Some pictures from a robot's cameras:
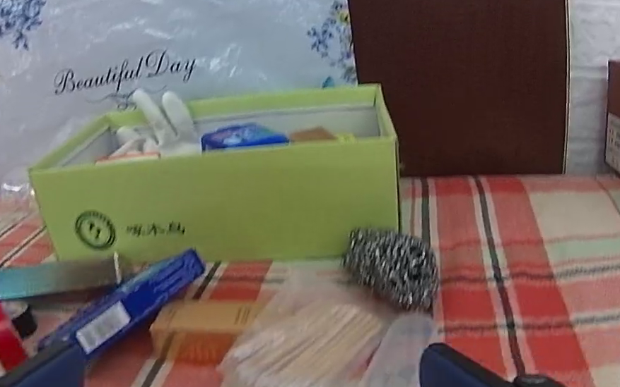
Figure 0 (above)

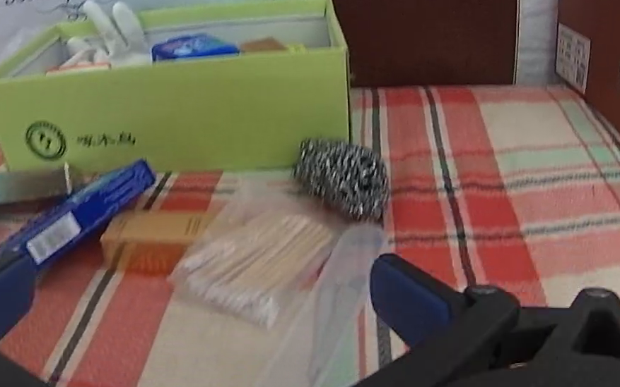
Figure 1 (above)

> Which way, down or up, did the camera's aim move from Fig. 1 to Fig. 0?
Up
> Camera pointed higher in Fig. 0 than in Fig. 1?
Yes
